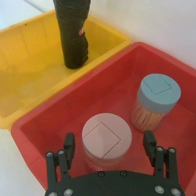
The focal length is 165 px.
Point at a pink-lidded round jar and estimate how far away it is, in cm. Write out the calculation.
Position in the image: (105, 140)
Edge pixels: (82, 143), (131, 140)
Apparent size = sqrt((131 - 82)**2 + (143 - 140)**2) = 49 px
Real size ~ 4.7 cm
Distance = focal length * real size / apparent size = 165 * 4.7 / 49 = 15.8 cm
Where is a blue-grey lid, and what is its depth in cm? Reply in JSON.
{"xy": [160, 90], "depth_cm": 19.9}
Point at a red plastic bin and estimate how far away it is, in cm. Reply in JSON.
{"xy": [50, 113], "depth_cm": 20.3}
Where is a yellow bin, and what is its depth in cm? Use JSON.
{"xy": [9, 54], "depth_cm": 30.9}
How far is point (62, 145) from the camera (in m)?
0.234
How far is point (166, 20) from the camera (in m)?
0.262
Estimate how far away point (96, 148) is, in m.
0.152
